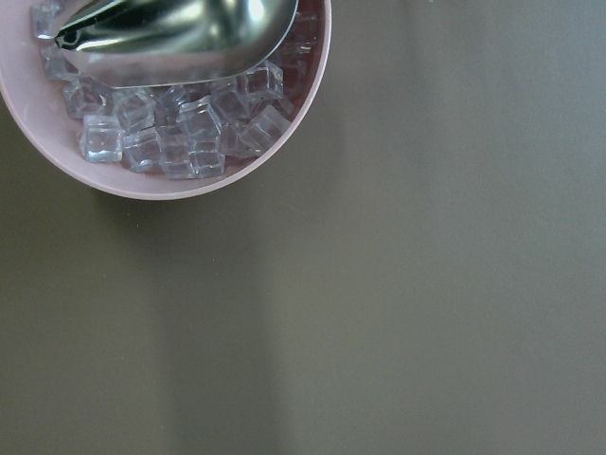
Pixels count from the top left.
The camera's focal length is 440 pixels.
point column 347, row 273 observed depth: 0.346 meters
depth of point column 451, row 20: 0.336 meters
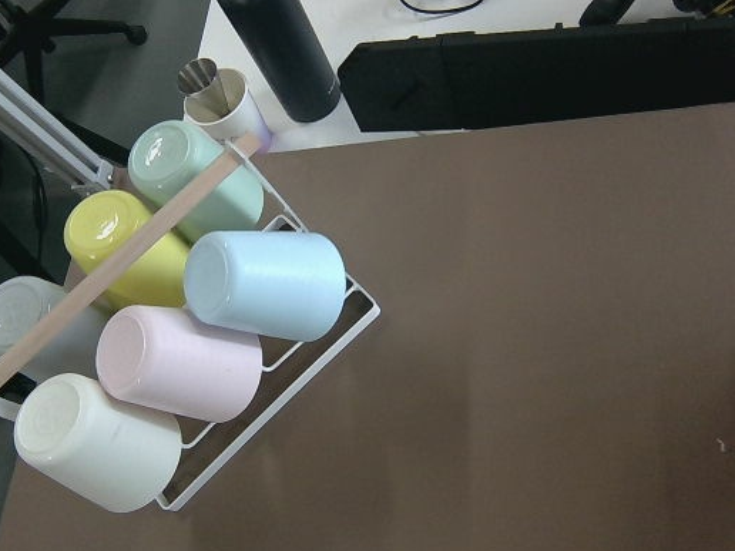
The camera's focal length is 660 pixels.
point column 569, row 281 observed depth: 0.460 meters
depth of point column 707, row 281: 0.444 meters
